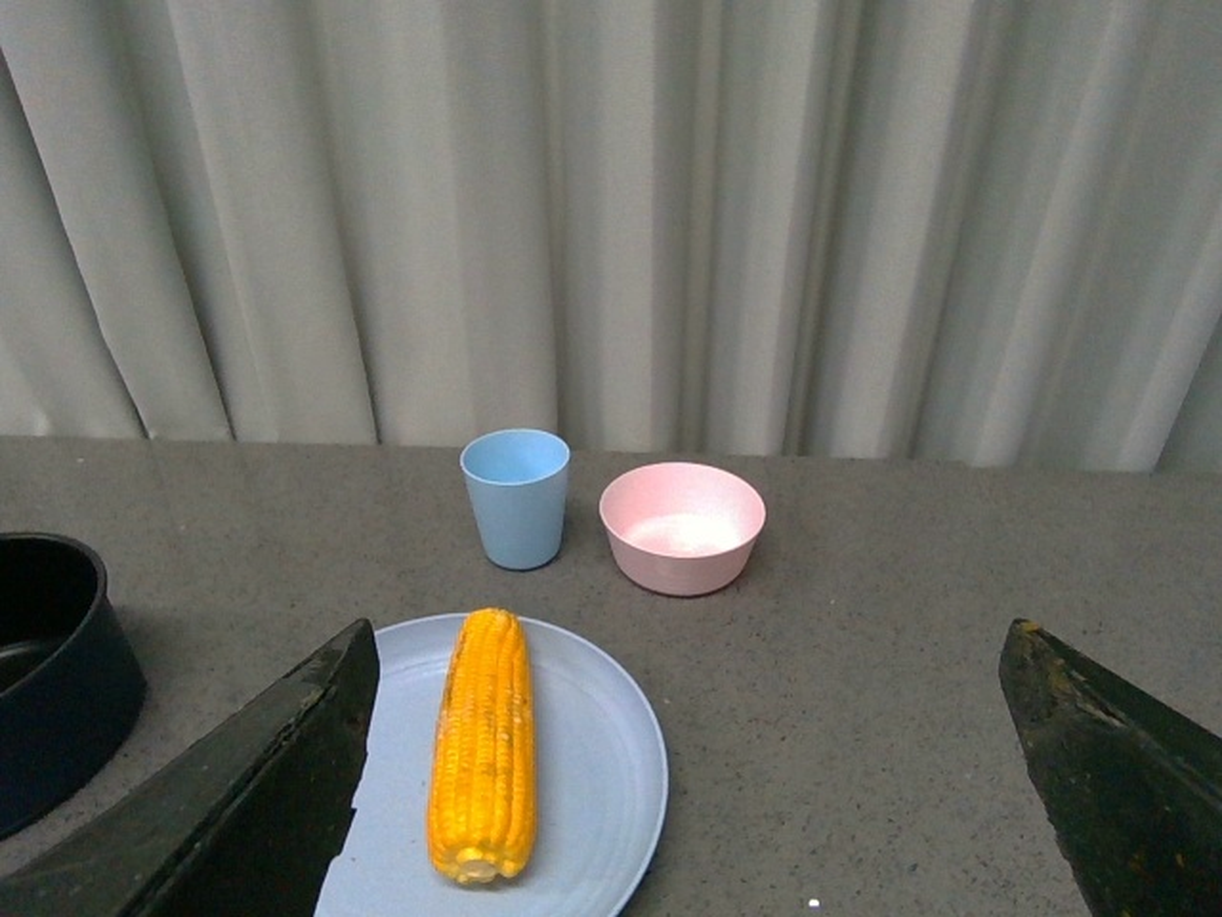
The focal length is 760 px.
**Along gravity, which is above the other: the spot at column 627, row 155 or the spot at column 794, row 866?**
spot at column 627, row 155

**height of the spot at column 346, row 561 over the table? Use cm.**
0.0

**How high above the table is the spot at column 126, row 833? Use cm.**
29.2

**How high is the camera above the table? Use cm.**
35.1

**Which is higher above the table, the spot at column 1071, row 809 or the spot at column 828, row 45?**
spot at column 828, row 45

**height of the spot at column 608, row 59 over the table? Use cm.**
32.7

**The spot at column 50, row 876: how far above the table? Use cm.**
29.3

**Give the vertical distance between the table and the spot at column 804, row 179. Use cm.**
24.3

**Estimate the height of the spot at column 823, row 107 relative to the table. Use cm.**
29.4

